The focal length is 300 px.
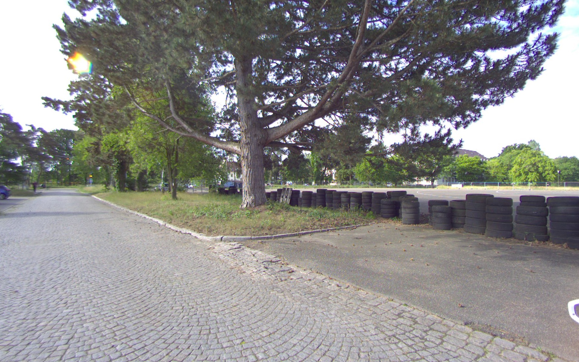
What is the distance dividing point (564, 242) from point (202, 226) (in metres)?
9.31

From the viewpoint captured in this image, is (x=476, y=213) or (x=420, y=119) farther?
(x=476, y=213)

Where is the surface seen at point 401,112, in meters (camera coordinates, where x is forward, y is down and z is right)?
(6.47, -1.41, 2.40)

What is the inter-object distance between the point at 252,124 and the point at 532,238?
9659mm

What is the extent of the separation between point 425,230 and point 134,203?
54.6ft

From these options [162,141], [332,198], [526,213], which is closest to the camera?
[526,213]

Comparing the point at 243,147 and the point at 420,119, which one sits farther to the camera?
the point at 243,147

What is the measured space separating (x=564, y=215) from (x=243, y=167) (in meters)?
9.93

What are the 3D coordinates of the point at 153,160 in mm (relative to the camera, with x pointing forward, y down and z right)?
(22819, -1498, -10298)

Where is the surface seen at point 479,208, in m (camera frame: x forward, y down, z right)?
(9.20, 0.81, 5.81)

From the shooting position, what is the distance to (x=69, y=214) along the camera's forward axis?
14.1m

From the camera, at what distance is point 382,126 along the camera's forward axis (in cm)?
675

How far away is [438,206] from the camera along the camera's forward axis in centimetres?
991

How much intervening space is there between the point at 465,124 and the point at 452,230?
4.65 meters

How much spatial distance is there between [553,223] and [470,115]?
201 inches

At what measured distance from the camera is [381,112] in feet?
25.1

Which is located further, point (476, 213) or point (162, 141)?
point (162, 141)

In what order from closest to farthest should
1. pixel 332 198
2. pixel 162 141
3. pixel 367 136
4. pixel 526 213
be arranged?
pixel 526 213 → pixel 367 136 → pixel 332 198 → pixel 162 141

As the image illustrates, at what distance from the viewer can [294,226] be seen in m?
9.27

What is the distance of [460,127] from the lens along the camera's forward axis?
11777 millimetres

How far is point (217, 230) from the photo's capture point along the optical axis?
8.63 m

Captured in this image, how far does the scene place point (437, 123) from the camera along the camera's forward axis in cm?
1190

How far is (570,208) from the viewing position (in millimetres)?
7361
